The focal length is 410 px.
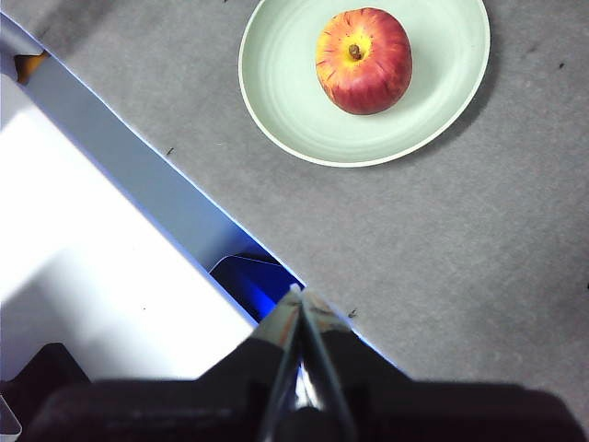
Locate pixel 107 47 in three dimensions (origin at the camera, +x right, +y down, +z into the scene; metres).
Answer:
(-0.202, -0.178, 0.432)

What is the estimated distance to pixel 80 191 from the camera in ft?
1.305

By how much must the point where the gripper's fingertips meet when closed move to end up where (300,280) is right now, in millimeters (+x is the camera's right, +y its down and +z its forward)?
(-1, 23, 198)

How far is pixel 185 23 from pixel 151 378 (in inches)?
13.13

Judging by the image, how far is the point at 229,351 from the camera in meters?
0.331

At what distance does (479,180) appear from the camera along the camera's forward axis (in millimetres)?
315

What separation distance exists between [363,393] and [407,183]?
0.280 meters

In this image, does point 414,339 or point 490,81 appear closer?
point 414,339

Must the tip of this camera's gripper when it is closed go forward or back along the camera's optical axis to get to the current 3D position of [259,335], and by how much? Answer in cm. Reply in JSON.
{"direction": "back", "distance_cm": 3.6}

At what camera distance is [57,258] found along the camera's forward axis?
38.8 centimetres

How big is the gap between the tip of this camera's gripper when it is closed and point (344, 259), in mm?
196

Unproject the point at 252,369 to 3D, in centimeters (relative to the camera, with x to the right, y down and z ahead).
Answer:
(-1.0, 3.0, 8.3)

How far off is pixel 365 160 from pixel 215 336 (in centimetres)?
18.5

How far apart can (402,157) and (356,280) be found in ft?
0.347

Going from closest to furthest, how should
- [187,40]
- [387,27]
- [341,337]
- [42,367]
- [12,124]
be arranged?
[341,337] < [387,27] < [42,367] < [187,40] < [12,124]

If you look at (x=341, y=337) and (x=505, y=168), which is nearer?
(x=341, y=337)

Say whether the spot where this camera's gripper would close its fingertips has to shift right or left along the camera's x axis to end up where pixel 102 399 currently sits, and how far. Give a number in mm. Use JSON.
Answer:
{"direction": "left", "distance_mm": 26}

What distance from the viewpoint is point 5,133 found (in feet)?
1.448

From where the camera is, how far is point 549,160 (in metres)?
0.306

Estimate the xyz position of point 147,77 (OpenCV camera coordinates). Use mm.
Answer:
(-152, -140, 411)

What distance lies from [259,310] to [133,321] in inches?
23.03

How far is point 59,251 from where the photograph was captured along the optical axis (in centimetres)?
38.9

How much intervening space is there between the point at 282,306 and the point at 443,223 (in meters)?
0.230

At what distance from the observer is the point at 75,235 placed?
388mm

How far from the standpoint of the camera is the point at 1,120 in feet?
1.467

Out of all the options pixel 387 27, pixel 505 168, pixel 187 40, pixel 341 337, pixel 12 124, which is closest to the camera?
pixel 341 337

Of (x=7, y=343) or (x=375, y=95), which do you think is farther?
(x=7, y=343)
